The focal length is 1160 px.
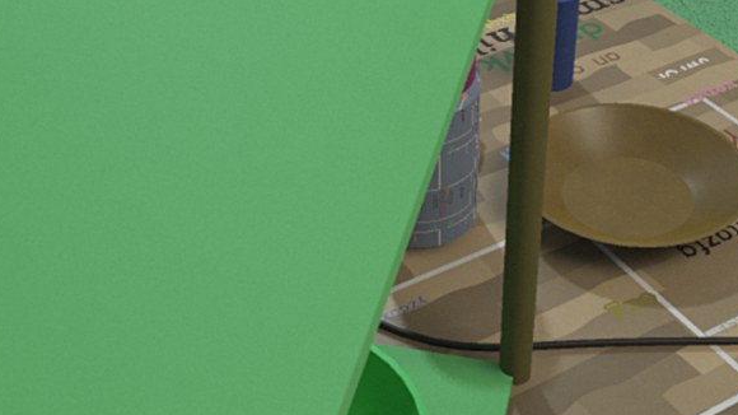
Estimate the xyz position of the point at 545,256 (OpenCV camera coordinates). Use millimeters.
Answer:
(102, 28, 671)

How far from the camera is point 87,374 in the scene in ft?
0.734

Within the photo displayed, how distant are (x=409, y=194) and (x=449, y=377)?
34.3 centimetres

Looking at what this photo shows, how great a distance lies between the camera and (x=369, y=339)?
232 mm

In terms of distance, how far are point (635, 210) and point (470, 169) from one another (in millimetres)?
113

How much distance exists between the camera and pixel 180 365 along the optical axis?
22.4cm

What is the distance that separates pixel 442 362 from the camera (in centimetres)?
60.1

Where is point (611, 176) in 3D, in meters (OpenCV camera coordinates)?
(0.152, -0.019, 0.721)

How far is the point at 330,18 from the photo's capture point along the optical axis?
0.327 metres

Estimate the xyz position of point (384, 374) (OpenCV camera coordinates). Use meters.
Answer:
(0.007, 0.077, 0.533)

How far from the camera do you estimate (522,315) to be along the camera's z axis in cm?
56.3

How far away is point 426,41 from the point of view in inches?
12.42

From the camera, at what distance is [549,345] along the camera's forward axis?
0.611 meters

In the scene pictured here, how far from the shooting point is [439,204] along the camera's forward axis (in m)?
0.654
